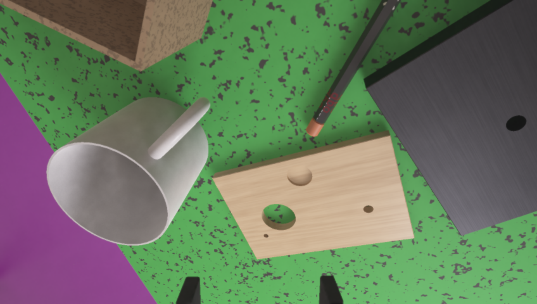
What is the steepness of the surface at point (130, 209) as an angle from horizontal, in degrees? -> 89
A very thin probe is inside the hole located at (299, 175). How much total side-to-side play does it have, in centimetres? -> 2.2
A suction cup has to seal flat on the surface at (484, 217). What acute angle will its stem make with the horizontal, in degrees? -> 90
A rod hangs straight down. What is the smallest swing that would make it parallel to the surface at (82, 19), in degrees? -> 0
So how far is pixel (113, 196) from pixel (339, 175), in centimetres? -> 19.2
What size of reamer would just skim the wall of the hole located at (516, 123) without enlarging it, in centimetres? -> 1.1
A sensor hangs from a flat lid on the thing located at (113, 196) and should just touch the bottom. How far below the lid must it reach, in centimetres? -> 8.0
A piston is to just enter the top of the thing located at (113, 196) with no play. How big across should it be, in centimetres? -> 8.7
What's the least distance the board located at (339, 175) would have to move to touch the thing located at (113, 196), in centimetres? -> 1.2
